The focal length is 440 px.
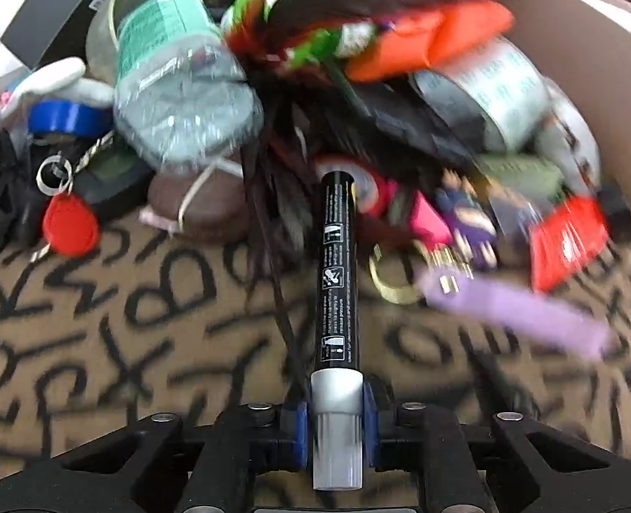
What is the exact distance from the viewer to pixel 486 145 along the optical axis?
26.2cm

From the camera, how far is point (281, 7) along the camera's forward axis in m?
0.155

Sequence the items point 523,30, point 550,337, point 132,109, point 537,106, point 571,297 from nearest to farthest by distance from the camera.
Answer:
point 132,109, point 550,337, point 571,297, point 537,106, point 523,30

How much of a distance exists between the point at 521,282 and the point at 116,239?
0.214 meters

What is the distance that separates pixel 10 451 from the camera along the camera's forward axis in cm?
13.5

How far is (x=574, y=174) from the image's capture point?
265 mm

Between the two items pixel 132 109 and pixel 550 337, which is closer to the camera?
pixel 132 109

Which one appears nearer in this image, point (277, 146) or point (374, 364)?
point (374, 364)

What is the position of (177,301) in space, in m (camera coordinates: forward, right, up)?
(0.191, -0.062, -0.019)

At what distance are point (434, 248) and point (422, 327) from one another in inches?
1.59

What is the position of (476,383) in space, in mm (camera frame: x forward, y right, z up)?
(175, 69, -54)

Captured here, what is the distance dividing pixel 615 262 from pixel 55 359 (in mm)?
321

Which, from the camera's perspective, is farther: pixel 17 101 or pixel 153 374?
pixel 17 101

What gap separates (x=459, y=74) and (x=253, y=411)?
221 mm

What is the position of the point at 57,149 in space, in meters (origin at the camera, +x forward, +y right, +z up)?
(0.217, -0.147, 0.063)

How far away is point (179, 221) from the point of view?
0.641 feet

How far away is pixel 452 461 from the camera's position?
0.241 ft

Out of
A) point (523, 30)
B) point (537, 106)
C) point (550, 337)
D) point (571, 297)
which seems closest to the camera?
point (550, 337)

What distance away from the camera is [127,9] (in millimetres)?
235

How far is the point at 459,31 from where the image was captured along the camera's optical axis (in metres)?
0.221

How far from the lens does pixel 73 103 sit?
0.226m

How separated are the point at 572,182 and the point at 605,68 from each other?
0.104 m

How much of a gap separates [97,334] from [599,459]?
0.186m
